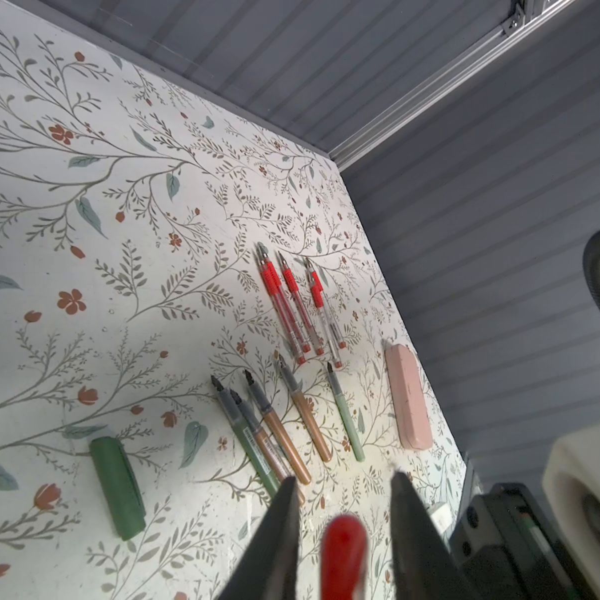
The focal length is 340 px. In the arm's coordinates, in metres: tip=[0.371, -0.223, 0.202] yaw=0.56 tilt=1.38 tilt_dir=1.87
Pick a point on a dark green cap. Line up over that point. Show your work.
Dark green cap: at (117, 485)
Spot straight below the gripper: (60, 565)
Gap right in the picture ≈ 0.008 m
Gap up in the picture ≈ 0.036 m
Picture right, in the arm's axes = (cos(yaw), sin(yaw)) = (cos(0.56), sin(0.56)) = (0.847, 0.531)
Picture up, in the arm's axes = (-sin(yaw), cos(yaw)) = (-0.531, 0.847)
Move = gap right × picture right + gap up × picture up = 0.008 × (0.847, 0.531) + 0.036 × (-0.531, 0.847) = (-0.012, 0.035) m
Goal = tip + move = (0.371, -0.223) + (-0.012, 0.035) = (0.359, -0.188) m
Distance to move = √((-0.012)² + 0.035²) = 0.037 m
Lined up to begin with (within 0.02 m)? 0.037 ≥ 0.02, so no
